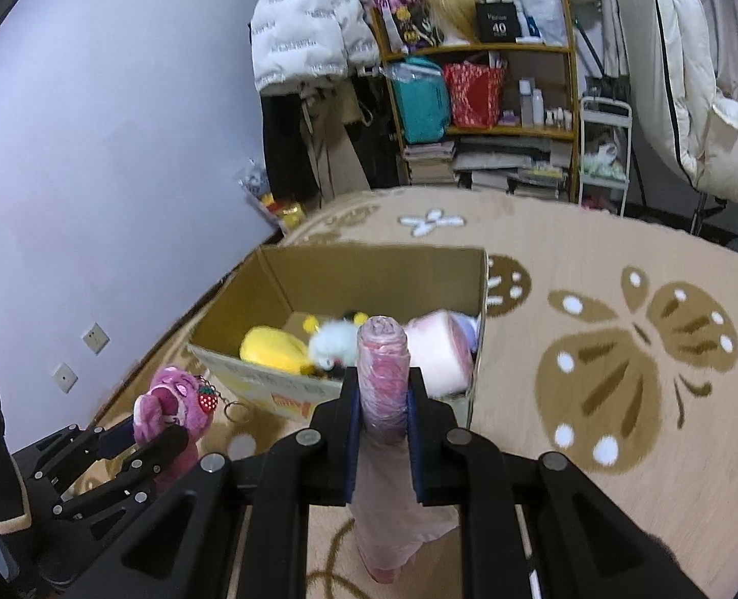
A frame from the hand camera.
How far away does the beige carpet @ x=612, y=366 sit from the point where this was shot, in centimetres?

24.3 cm.

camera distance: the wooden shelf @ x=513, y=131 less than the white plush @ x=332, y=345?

No.

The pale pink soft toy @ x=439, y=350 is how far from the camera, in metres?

0.184 m.

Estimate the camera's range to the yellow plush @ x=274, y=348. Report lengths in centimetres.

28.0 cm.

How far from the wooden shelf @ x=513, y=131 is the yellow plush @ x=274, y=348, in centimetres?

108.6 cm.

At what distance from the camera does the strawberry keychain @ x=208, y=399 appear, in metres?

0.188 m.

